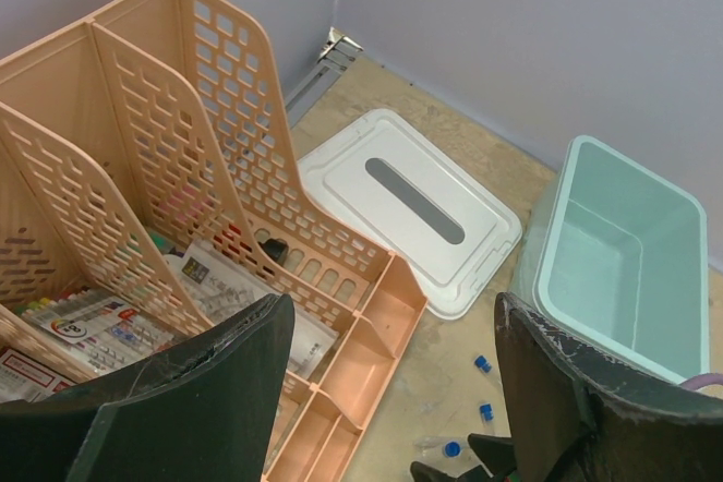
one word, left or right: which side of the blue cap located at column 453, row 448 is the organizer located at column 119, row 135 on in the picture?
Left.
i'm wondering: would 4 cm forward leave the fingertips short of the blue cap located at column 453, row 448?
Yes.
